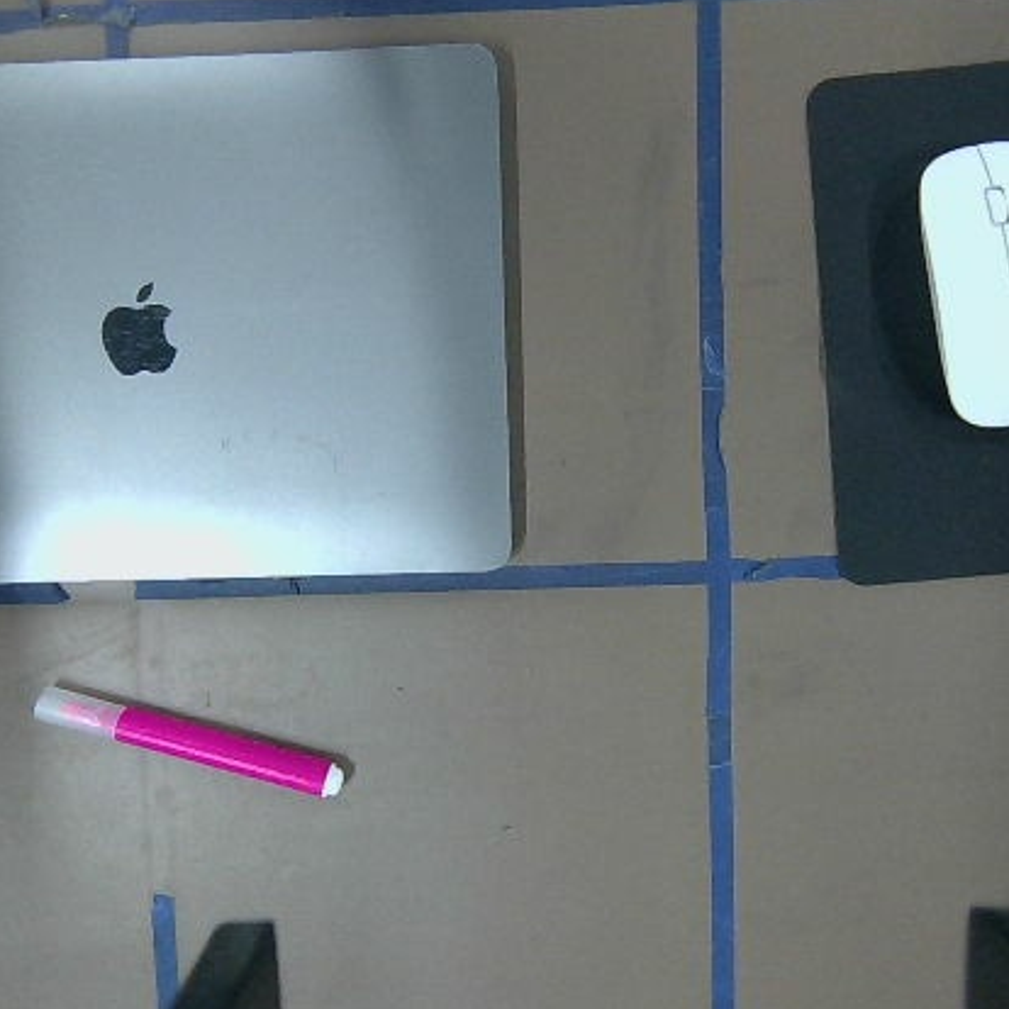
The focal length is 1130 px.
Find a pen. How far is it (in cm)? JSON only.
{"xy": [145, 727], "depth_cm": 48.7}
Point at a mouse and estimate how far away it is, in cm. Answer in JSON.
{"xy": [1000, 237], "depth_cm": 44.3}
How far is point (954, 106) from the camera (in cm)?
46.1
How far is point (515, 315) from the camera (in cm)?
47.2
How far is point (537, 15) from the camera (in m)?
0.46
